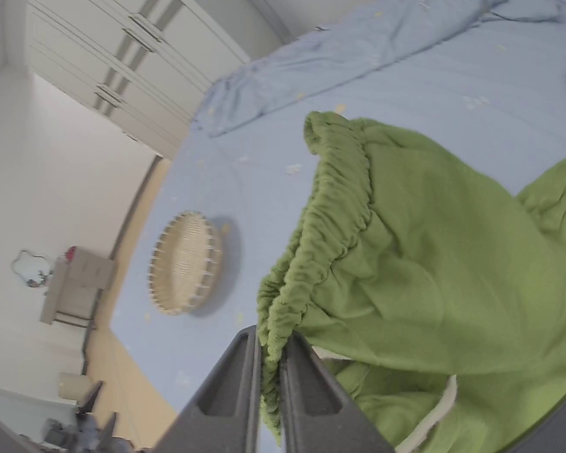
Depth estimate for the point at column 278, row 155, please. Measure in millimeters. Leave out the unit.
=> 578
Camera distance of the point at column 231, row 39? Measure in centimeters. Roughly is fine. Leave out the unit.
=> 92
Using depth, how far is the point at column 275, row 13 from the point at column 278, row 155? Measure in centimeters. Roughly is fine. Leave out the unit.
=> 132
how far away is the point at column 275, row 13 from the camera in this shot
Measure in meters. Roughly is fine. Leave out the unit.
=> 1.11
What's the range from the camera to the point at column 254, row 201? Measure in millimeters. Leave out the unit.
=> 560
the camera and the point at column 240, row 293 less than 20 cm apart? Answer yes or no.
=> no
